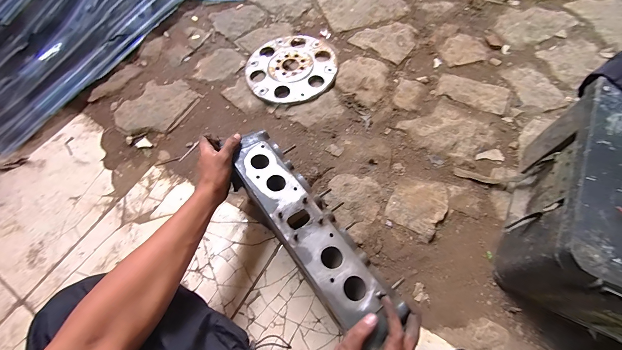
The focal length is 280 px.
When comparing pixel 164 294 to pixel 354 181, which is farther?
pixel 354 181

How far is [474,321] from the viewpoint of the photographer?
1.711 ft

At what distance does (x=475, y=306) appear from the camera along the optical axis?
21.08 inches

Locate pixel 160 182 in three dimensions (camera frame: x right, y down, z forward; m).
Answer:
(-0.383, 0.018, 0.706)

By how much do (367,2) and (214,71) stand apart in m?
0.543

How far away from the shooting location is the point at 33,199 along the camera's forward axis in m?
0.700

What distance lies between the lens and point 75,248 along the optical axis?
2.090 feet

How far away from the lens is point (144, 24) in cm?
90.6

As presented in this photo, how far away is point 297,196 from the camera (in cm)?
47.7

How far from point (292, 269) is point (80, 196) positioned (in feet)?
1.873

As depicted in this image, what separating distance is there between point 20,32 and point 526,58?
4.903ft

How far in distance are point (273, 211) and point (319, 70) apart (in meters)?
0.500

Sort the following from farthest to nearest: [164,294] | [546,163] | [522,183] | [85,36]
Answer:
[85,36] > [522,183] > [546,163] > [164,294]

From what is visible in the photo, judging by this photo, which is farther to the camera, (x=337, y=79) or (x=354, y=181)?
(x=337, y=79)

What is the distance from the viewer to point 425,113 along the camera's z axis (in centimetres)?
72.9

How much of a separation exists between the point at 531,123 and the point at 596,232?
424 mm

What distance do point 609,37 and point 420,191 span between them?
0.751m

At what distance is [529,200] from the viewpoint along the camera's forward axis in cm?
57.1

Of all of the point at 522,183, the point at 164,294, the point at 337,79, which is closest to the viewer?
the point at 164,294

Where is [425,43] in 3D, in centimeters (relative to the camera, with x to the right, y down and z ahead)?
(34.8, -39.9, 84.1)

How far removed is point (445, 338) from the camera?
51.6 centimetres

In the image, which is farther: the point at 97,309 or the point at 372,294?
the point at 372,294

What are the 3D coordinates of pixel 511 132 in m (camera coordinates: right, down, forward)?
(0.498, -0.106, 0.690)
